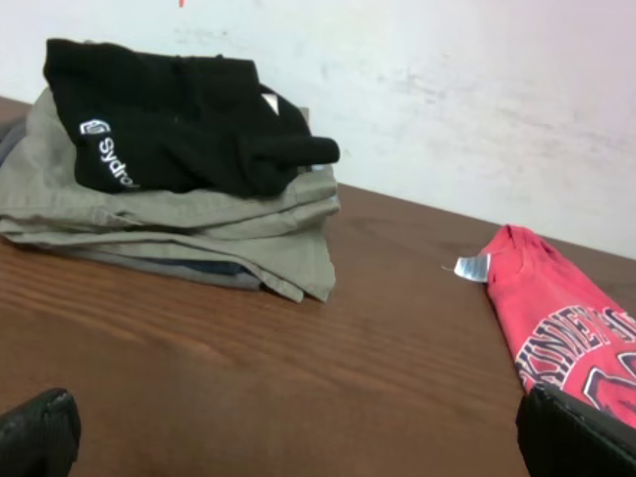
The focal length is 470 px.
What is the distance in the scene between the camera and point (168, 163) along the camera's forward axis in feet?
1.166

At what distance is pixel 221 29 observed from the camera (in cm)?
54.5

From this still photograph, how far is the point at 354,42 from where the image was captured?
21.42 inches

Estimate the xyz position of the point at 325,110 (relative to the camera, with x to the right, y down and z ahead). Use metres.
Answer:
(0.008, -0.159, 0.583)

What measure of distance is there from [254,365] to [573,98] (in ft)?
1.605

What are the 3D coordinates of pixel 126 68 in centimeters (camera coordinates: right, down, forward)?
(-17.3, -15.3, 41.6)

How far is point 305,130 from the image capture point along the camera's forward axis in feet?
1.458

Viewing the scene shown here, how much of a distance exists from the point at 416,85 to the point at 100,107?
0.356 m

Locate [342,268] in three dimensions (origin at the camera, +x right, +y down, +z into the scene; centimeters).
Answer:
(2.3, 2.9, 45.6)

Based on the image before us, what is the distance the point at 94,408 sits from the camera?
265 millimetres

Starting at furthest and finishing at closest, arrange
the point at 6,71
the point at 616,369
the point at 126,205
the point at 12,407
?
the point at 6,71 > the point at 616,369 > the point at 126,205 > the point at 12,407

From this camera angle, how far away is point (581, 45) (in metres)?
0.534

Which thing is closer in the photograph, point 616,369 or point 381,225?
point 616,369

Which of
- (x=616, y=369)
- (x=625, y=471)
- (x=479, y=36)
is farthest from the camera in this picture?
(x=479, y=36)

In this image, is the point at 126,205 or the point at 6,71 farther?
the point at 6,71

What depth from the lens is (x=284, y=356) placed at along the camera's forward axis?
34.0 centimetres

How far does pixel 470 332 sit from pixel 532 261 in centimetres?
13.4

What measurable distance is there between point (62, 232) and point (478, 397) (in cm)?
33.8

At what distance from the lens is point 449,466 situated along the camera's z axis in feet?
0.969

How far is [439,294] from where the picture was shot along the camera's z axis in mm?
462

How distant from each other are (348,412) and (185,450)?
109 millimetres

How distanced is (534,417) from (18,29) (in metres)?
0.683

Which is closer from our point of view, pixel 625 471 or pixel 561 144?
pixel 625 471
